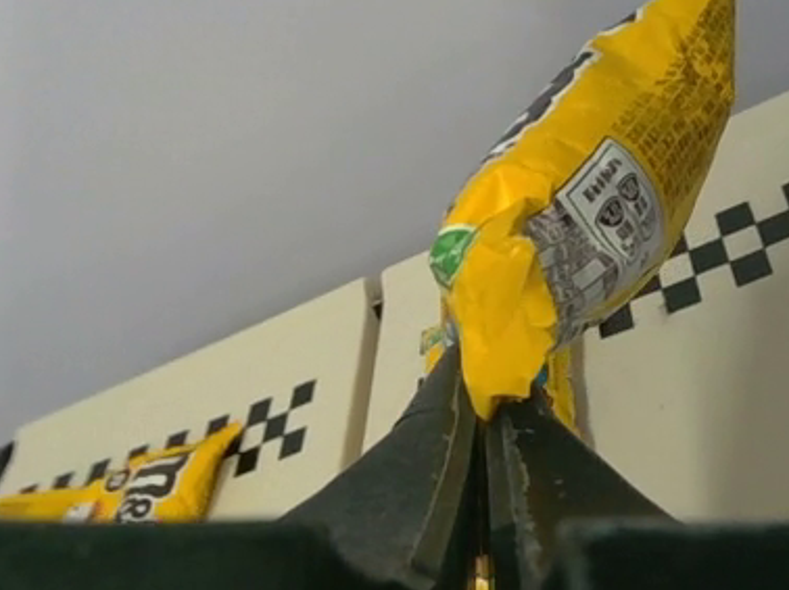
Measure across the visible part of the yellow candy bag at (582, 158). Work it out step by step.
True span ≈ 3.3 cm
Edges: (528, 109), (673, 241)
Span in pixels = √((673 − 528)² + (241 − 109)²) = 196 px
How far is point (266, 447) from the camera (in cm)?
36.1
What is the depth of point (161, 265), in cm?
54.5
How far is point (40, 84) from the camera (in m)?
0.467
